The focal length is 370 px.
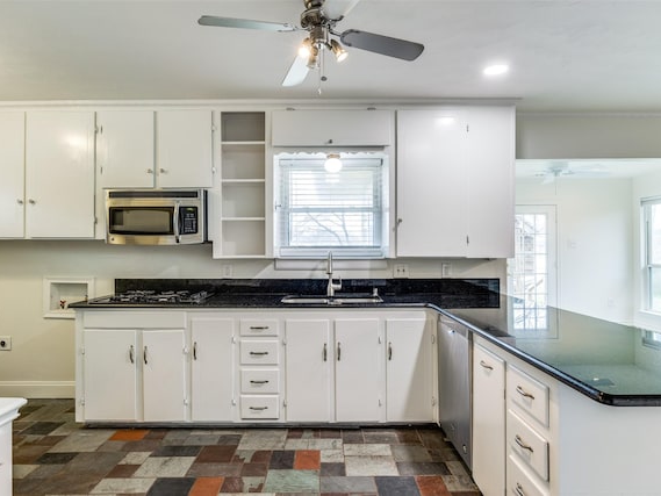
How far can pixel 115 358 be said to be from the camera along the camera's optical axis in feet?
8.73

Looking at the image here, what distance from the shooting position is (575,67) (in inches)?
96.1

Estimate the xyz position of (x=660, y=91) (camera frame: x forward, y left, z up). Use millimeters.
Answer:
(2815, -2486, 1182)

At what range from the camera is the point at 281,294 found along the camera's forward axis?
3228 mm

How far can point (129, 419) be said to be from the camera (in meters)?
2.67

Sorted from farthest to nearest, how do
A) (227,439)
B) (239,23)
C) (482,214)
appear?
(482,214) > (227,439) > (239,23)

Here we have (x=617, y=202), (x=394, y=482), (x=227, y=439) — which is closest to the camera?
(x=394, y=482)

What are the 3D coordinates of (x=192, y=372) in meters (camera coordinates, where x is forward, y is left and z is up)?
(2.66, 0.99, -0.89)

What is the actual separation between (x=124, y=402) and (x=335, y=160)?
7.76 feet

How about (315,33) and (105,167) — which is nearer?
(315,33)

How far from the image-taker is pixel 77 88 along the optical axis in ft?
9.10

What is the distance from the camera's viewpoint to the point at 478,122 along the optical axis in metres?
3.01

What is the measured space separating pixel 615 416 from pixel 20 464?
3.11 metres

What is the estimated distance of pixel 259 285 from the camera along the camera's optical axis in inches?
129

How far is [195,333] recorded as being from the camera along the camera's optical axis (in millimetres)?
2664

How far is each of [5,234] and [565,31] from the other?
4.16 meters

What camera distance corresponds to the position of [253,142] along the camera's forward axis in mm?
3100

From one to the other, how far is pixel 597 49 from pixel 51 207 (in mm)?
3990

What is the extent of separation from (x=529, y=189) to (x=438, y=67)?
12.3 feet

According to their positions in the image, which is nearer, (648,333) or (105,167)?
(648,333)

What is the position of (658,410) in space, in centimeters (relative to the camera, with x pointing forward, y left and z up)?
(116, -101, -50)

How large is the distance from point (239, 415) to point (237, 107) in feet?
7.76

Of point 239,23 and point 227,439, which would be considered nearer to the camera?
point 239,23
